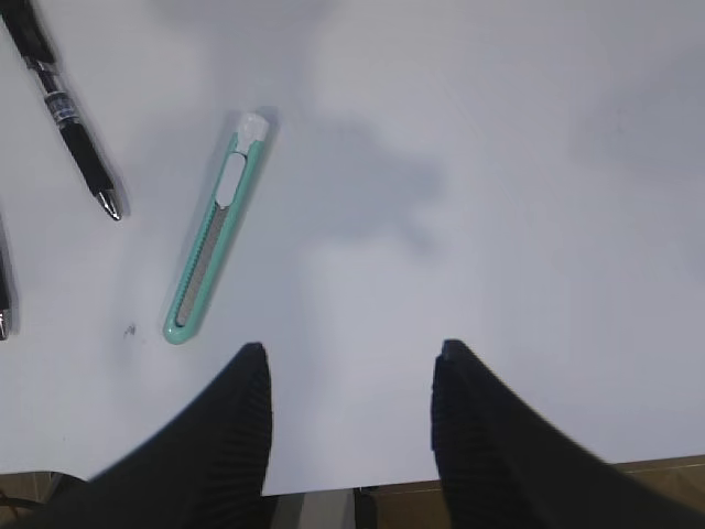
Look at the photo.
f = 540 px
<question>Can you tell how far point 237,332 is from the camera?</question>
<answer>Looking through the camera, point 237,332 is about 11.6 inches away.</answer>
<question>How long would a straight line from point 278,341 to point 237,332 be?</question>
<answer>The direct distance between point 278,341 and point 237,332 works out to 0.9 inches.</answer>
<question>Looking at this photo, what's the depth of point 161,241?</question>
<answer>From the viewpoint of this photo, point 161,241 is 11.6 inches away.</answer>
